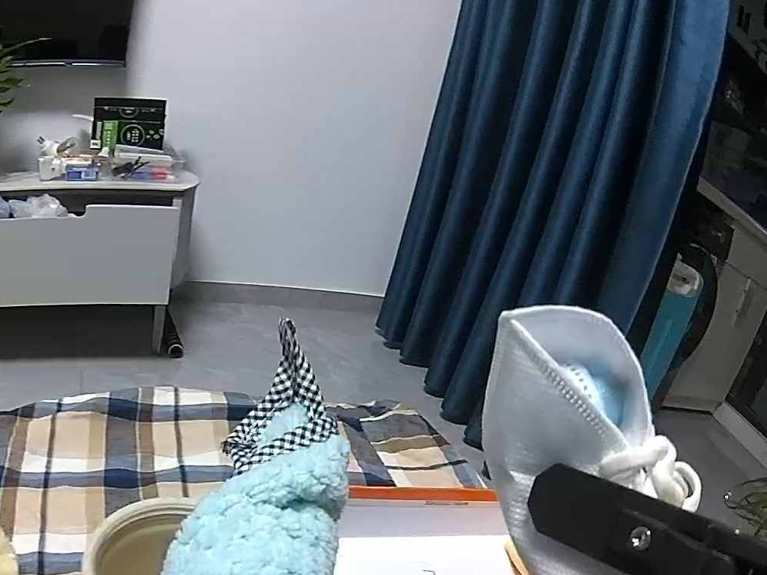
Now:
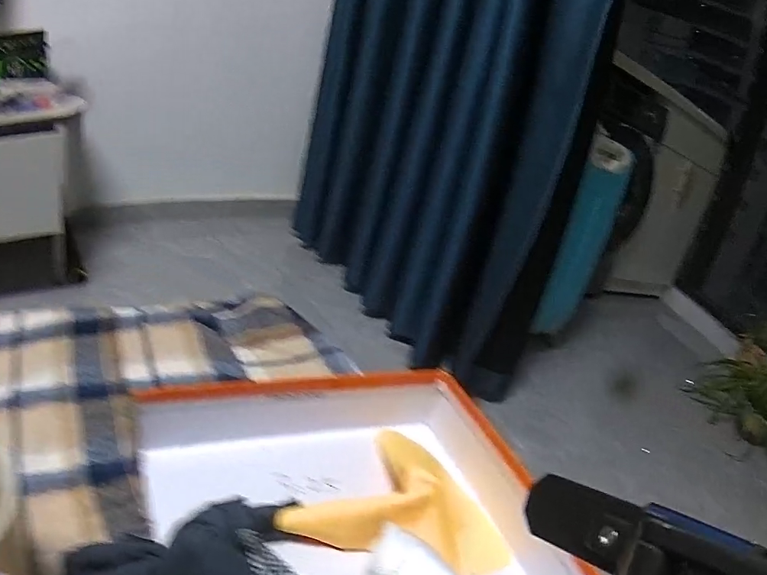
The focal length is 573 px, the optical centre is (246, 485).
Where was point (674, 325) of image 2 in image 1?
[724, 442]
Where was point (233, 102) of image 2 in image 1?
[333, 196]
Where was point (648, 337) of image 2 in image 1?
[701, 453]
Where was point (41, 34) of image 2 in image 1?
[163, 105]
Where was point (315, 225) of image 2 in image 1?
[401, 325]
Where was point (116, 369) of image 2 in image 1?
hidden
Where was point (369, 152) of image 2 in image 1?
[460, 260]
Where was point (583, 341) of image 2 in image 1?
hidden
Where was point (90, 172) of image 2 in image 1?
[192, 248]
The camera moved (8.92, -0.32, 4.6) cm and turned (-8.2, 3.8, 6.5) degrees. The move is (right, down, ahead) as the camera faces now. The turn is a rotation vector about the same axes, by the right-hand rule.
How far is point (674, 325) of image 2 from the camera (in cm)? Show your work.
In image 1: (724, 442)
Lens distortion: too large to triangulate
Estimated depth ~ 181.3 cm
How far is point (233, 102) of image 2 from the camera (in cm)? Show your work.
In image 1: (333, 196)
Lens distortion: too large to triangulate
Estimated depth ~ 138.7 cm
